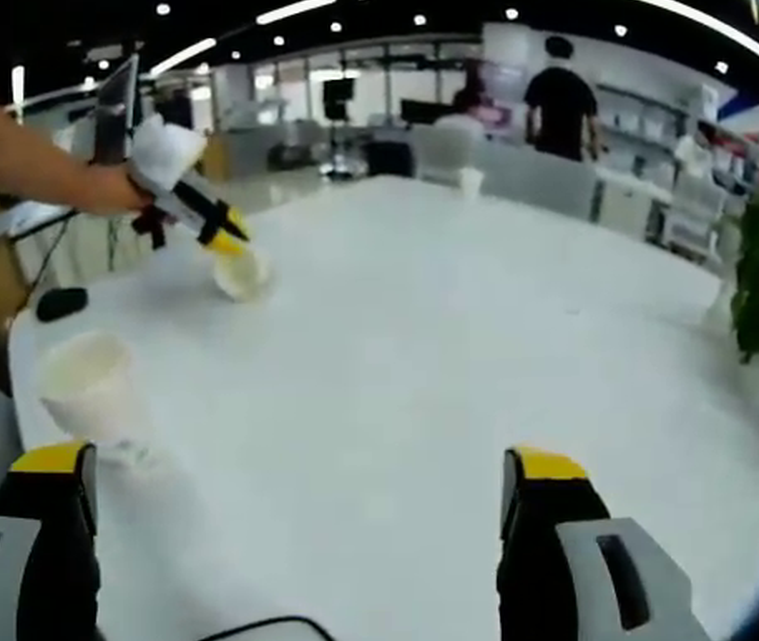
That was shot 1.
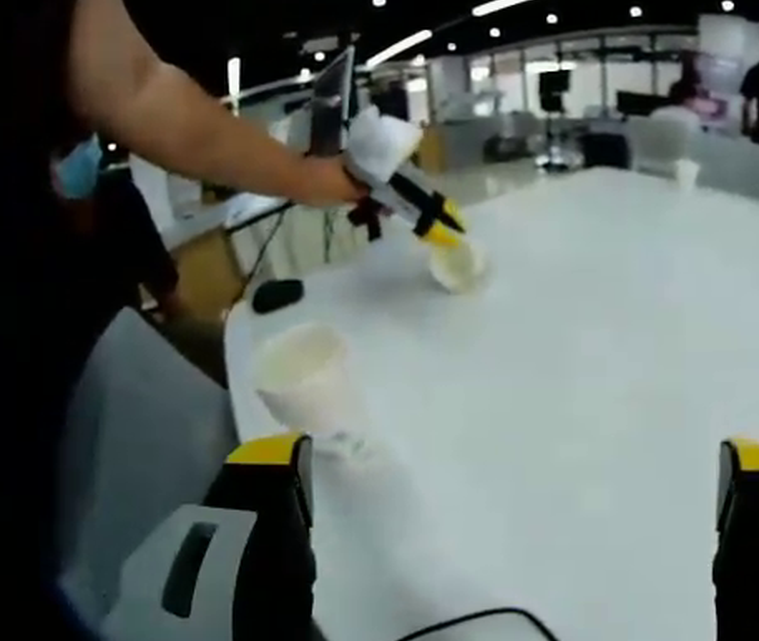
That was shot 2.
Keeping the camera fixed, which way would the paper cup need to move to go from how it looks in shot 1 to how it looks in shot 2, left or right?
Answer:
right
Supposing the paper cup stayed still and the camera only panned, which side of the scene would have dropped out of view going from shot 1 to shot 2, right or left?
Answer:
right
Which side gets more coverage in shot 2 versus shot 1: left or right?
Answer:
left
